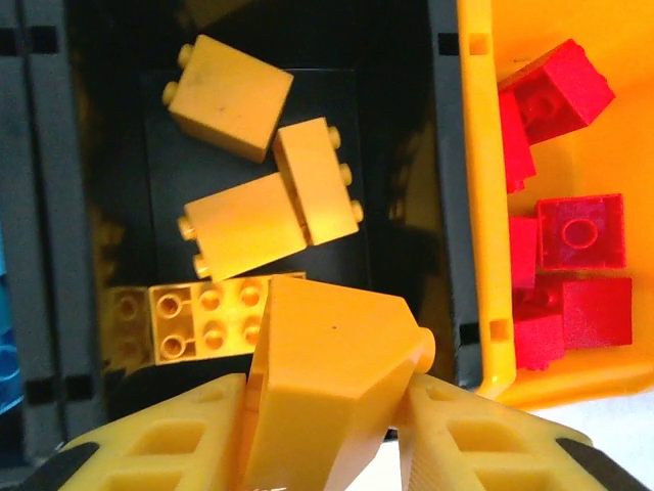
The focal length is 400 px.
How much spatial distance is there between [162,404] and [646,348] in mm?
215

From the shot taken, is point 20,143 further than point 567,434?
Yes

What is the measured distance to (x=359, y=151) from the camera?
7.68 inches

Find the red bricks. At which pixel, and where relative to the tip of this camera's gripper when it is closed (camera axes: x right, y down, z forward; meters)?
[580,233], offset (0.112, -0.041, 0.080)

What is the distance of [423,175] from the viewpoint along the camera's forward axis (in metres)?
0.134

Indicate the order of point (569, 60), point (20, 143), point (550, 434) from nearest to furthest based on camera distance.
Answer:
point (550, 434), point (20, 143), point (569, 60)

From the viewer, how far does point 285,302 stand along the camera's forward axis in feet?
0.244

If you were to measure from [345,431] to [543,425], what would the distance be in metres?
0.034

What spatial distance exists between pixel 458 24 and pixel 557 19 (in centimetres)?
7.0

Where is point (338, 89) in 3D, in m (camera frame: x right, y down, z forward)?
(0.008, -0.076, 0.193)

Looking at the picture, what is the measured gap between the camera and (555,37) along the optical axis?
6.90 inches

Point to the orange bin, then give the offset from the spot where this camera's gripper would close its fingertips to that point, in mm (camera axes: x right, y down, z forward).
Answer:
(480, 205), offset (48, -48, 30)

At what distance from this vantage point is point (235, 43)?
0.534 feet

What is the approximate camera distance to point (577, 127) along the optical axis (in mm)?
168

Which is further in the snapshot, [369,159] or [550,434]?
[369,159]

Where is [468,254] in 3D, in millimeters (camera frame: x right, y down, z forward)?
(45, 2, 124)

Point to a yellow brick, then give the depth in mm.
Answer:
[327, 389], 57 mm

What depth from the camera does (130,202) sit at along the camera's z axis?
14.6 centimetres

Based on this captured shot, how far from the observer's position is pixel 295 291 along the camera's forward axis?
78mm

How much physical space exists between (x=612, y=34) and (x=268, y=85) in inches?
6.08
